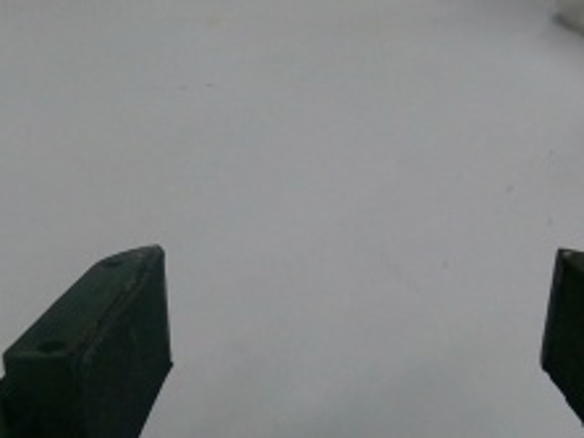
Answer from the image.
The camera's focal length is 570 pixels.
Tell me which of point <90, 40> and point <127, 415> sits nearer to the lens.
point <127, 415>
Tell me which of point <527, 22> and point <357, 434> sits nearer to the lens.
point <357, 434>
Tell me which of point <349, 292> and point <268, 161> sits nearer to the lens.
point <349, 292>
